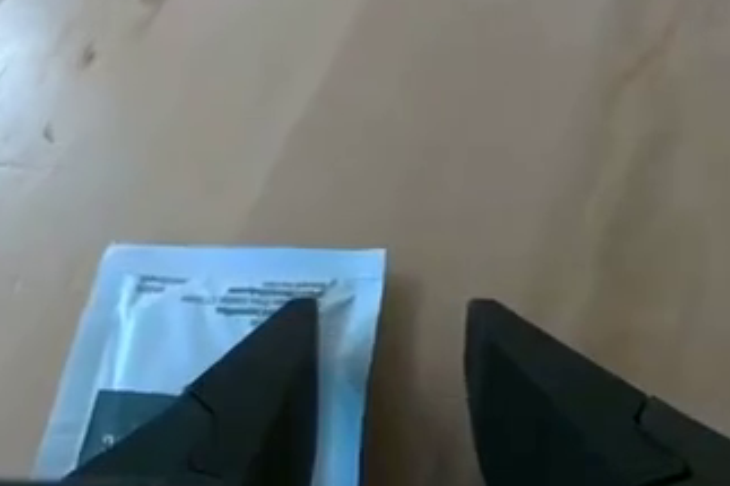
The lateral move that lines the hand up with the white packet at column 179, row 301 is 34 mm left.
